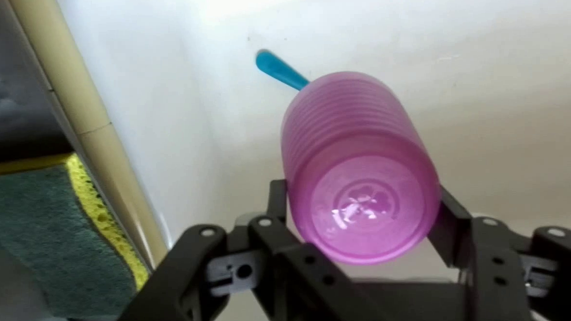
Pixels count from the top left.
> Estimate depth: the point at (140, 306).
8.4 cm
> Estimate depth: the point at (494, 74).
41.1 cm
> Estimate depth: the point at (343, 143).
13.8 cm
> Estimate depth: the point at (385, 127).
14.1 cm
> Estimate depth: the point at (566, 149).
44.3 cm
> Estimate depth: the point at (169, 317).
8.1 cm
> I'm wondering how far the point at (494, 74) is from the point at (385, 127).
34.9 cm
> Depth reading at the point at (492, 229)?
11.9 cm
